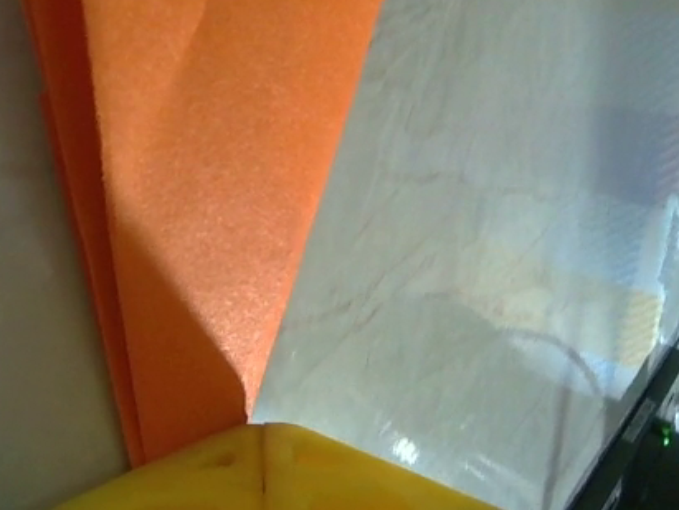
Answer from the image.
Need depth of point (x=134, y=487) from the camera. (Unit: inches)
Roughly 2.8 inches
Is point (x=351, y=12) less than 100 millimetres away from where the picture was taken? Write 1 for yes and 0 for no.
1
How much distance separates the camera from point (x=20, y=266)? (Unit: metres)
Roughly 0.058 metres
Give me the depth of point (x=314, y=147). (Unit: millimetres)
Roughly 82 millimetres
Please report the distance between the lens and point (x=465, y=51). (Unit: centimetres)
Roughly 11.6 centimetres
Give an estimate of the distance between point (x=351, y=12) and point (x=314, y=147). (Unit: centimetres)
Roughly 1.7 centimetres
